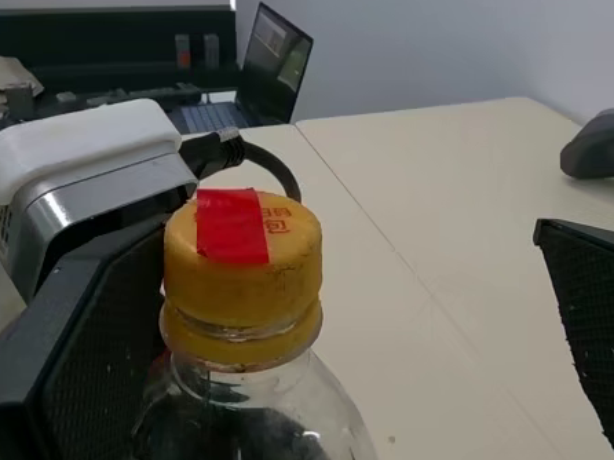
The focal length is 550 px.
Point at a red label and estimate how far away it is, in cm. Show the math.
Pixel: (229, 214)
Endpoints: (197, 226), (263, 226)
Apparent size = 263 − 197 = 66 px
Real size ≈ 1.1 cm
Depth = focal length × real size ÷ apparent size = 550 × 1.1 ÷ 66 = 9.2 cm
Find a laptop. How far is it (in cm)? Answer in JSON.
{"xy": [277, 51], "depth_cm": 93.4}
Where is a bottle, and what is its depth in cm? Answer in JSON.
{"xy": [247, 427], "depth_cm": 10.6}
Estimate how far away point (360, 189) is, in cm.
58.1
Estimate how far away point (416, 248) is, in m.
0.486
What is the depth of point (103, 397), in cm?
7.1
